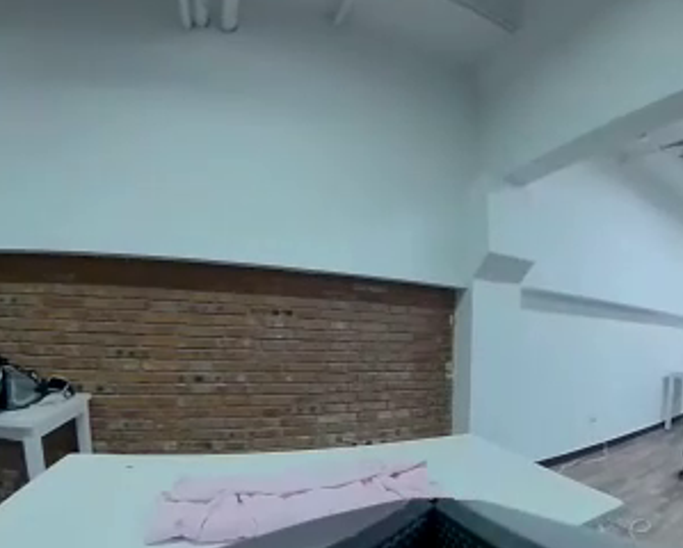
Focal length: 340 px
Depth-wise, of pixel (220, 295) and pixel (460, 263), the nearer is pixel (220, 295).
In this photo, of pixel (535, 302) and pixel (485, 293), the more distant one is pixel (535, 302).
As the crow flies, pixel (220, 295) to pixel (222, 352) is one foot.
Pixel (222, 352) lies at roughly six feet from the camera.
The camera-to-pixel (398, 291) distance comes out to seven feet.
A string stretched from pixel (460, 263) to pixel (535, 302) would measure three feet.
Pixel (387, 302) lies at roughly seven feet from the camera.
